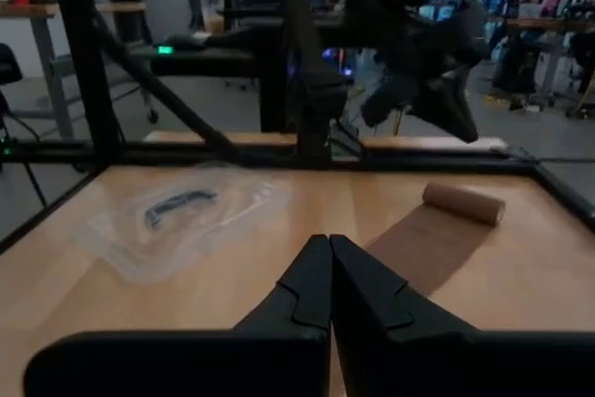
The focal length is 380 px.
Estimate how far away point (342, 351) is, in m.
0.09
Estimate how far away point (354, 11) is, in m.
0.45
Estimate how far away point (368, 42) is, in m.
0.45
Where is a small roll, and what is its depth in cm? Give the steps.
Position in the image: (461, 203)
Edges: (425, 190), (502, 214)
Size in the image = √((502 − 425)² + (214 − 190)²) = 81 px
Actual size ≈ 10.4 cm
Distance from the camera = focal length × actual size ÷ size in the image = 380 × 10.4 ÷ 81 = 48.8 cm
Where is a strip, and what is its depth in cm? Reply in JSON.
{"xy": [430, 238], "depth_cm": 47.0}
